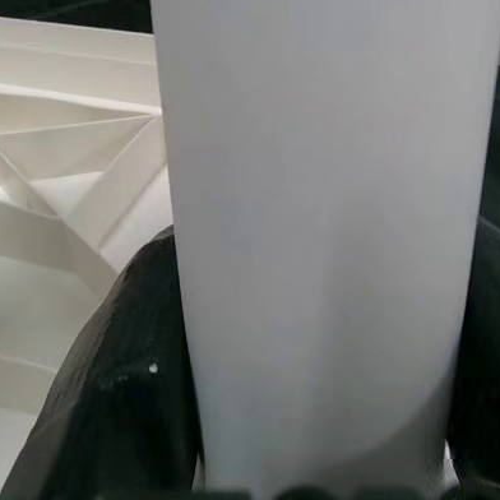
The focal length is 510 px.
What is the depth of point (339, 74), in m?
0.05
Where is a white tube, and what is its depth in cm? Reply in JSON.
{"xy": [328, 21], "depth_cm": 5.1}
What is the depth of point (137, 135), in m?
0.31
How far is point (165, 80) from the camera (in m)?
0.06
